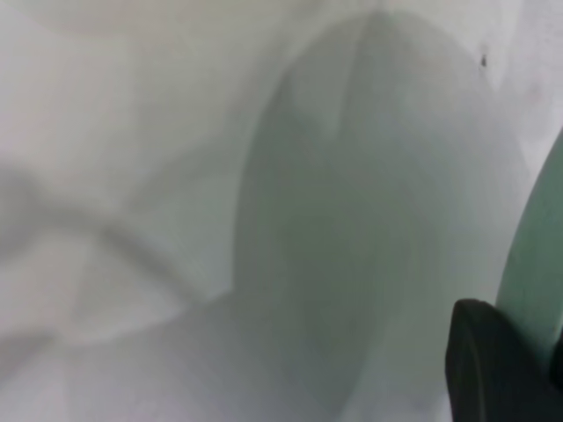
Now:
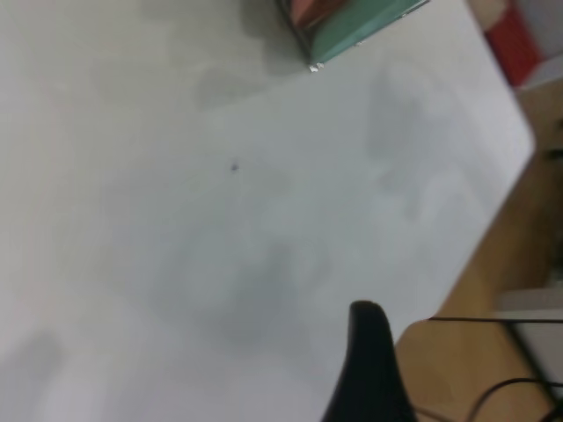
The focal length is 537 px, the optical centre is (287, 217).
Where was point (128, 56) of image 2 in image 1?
out of view
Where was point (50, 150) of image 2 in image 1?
out of view
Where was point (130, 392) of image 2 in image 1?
out of view
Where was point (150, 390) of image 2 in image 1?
out of view
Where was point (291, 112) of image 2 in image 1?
out of view
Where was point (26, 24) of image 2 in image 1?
out of view
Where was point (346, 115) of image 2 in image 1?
out of view
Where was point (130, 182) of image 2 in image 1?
[348, 76]
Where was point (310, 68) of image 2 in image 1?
out of view
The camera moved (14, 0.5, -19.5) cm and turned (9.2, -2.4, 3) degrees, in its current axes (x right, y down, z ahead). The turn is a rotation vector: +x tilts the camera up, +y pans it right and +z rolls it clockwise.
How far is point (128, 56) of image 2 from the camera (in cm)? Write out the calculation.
In image 1: out of view, so can't triangulate
Depth: about 40.5 cm
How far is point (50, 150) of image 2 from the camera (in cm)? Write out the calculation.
In image 1: out of view, so can't triangulate
Depth: about 35.6 cm
